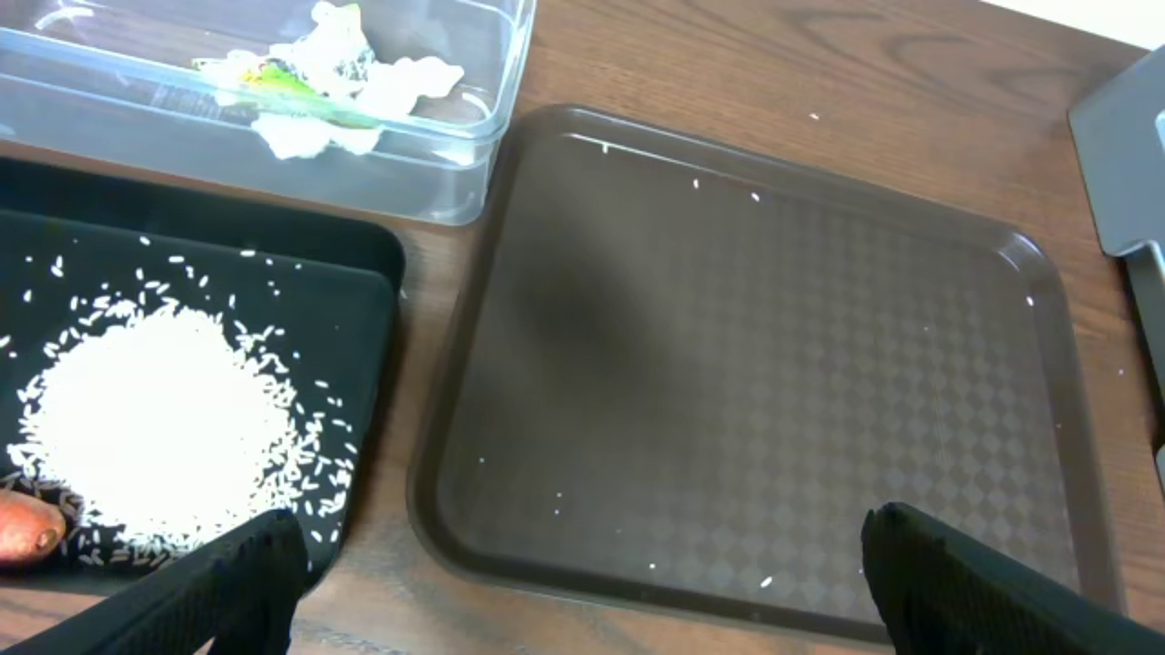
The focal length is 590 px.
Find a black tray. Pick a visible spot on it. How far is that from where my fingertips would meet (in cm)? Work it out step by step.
Where the fingertips would meet: pixel (581, 538), depth ≈ 9.5 cm
Black tray: pixel (761, 348), depth ≈ 37.0 cm
Ahead = object depth − fingertip depth = 37.0 − 9.5 = 27.5 cm
Right of the fingertips ≈ 11.0 cm
Down from the fingertips ≈ -2.1 cm
Total distance = √(ahead² + right² + down²) = √(27.5² + 11.0² + (-2.1)²) = 29.7 cm
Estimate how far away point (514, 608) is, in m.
0.292
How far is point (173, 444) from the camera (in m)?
0.288
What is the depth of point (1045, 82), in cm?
52.8
